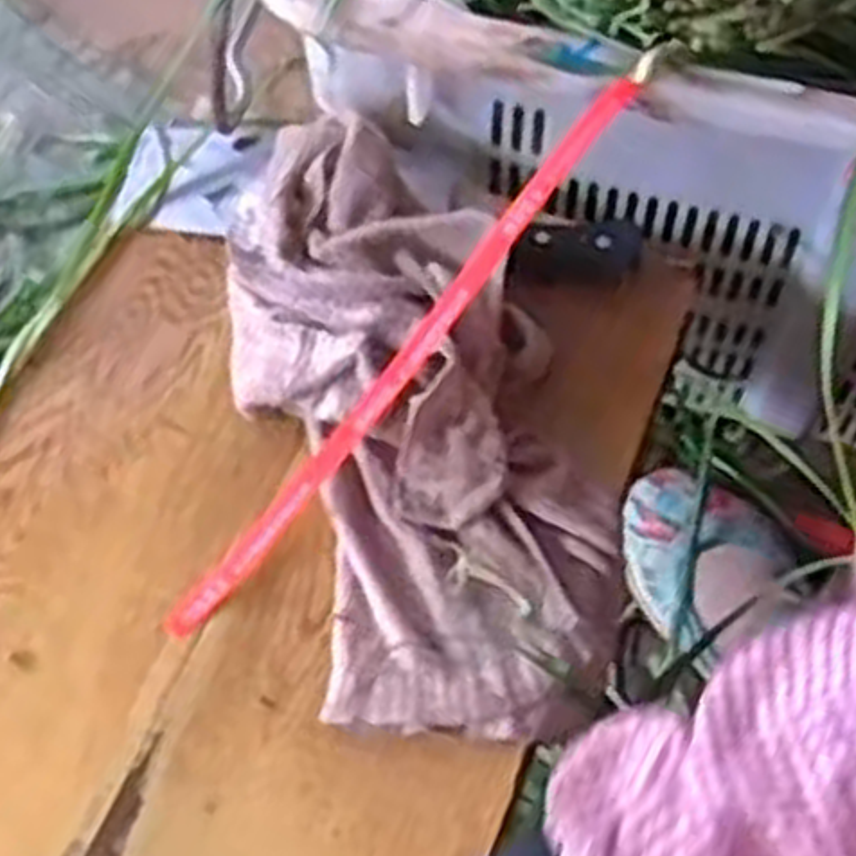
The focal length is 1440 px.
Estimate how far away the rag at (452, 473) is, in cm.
68.5
